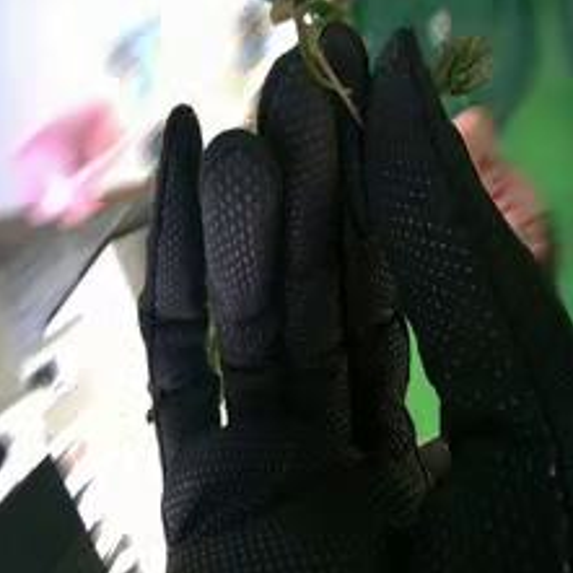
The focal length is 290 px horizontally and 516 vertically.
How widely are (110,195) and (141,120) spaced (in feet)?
0.29

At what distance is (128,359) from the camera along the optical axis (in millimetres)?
2625

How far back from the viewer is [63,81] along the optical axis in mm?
178

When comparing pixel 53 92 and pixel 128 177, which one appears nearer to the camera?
pixel 53 92

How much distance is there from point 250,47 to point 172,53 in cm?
9.7

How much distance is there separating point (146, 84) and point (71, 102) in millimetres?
53

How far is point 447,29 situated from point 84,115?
2.729 ft

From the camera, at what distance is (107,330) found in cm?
260.2

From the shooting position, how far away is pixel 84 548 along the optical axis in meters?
0.77

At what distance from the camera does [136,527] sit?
2883 mm

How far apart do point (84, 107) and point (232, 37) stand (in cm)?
12.4

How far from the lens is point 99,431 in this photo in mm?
2742

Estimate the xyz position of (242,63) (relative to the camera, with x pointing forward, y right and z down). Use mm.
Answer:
(308, -47, -133)

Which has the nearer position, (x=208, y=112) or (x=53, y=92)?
(x=53, y=92)

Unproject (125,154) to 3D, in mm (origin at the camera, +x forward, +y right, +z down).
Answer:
(278, -153, -71)

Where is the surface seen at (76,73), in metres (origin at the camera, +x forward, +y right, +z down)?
(0.180, -0.130, -0.074)

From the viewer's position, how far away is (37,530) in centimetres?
71.6

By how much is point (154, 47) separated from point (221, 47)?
0.07 m

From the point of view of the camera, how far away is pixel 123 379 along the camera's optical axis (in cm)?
266.0

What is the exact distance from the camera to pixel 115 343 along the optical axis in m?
2.62
